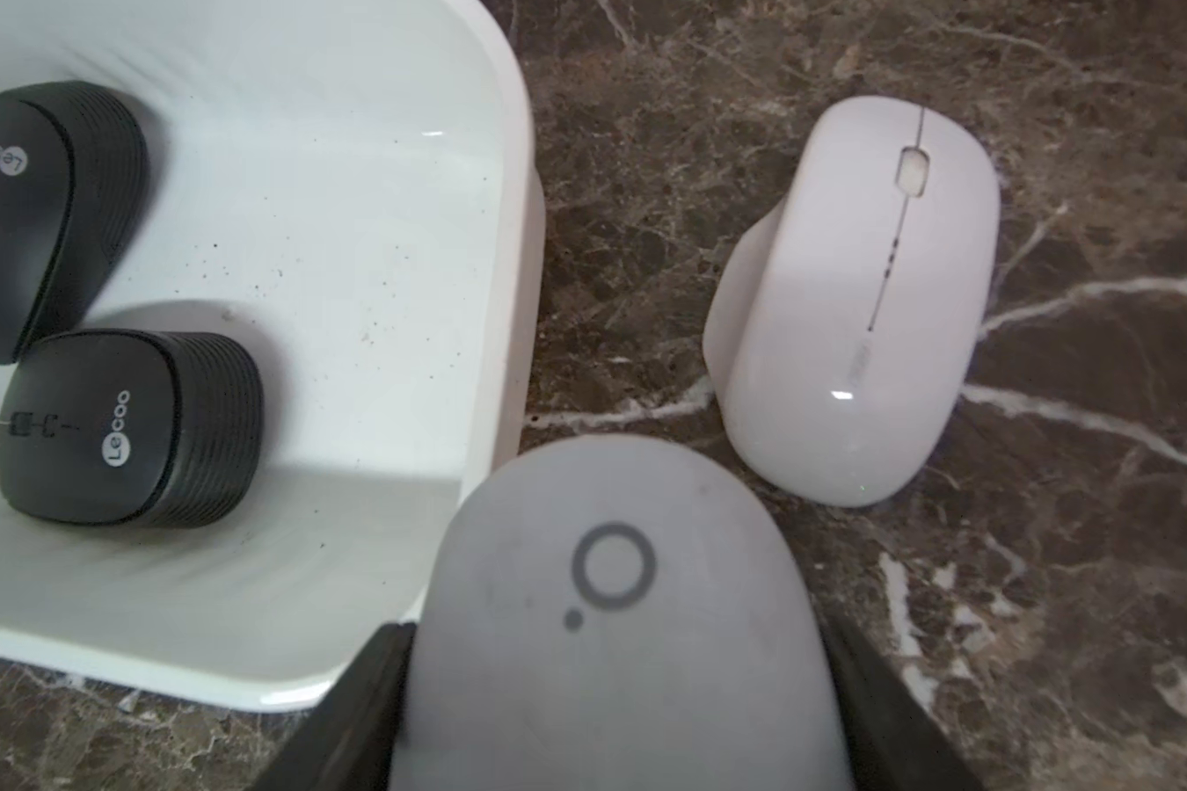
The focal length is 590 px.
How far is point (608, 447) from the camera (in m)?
0.091
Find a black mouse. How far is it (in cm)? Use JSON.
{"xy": [41, 194], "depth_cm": 19.7}
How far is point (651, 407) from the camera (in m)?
0.188
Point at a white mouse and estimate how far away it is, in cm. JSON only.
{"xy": [850, 296], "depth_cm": 15.2}
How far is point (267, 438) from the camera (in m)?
0.202
